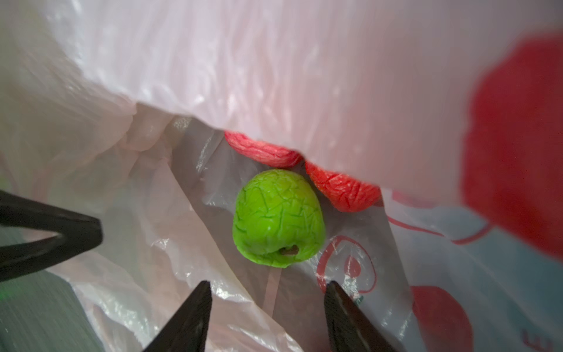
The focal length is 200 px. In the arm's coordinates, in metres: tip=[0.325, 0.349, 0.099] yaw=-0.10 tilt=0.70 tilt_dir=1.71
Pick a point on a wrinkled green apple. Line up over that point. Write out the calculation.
Wrinkled green apple: at (279, 218)
Spot straight below the gripper: (291, 262)
Offset right in the picture ~ 0.001 m
Offset up in the picture ~ 0.032 m
Picture right, in the arm's axes = (cos(yaw), sin(yaw)) = (cos(-0.10), sin(-0.10)) = (0.995, -0.100)
Picture up, in the arm's axes = (-sin(yaw), cos(yaw)) = (0.100, 0.995)
Move = offset right * picture right + offset up * picture up = 0.001 * (0.995, -0.100) + 0.032 * (0.100, 0.995) = (0.004, 0.032) m
New position = tip + move = (0.325, 0.349) + (0.004, 0.032) = (0.329, 0.381) m
Length of the move = sqrt(0.004**2 + 0.032**2) = 0.032 m
Lined up to begin with (within 0.02 m)? 0.032 >= 0.02, so no
